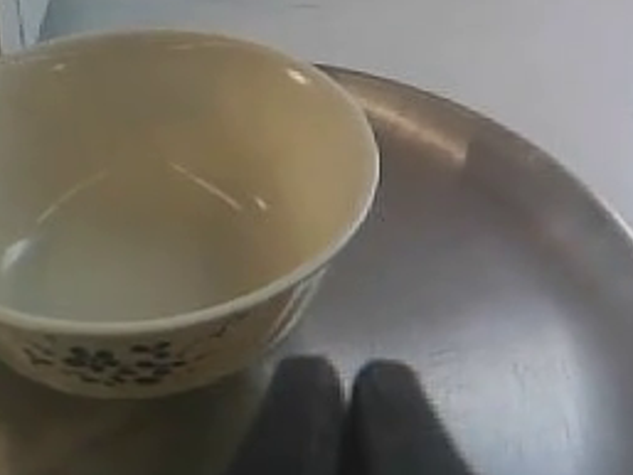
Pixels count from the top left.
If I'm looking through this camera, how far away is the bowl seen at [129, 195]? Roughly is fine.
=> approx. 15 inches
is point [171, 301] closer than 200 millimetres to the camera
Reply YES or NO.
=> NO
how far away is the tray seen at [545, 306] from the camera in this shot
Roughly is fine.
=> approx. 14 inches
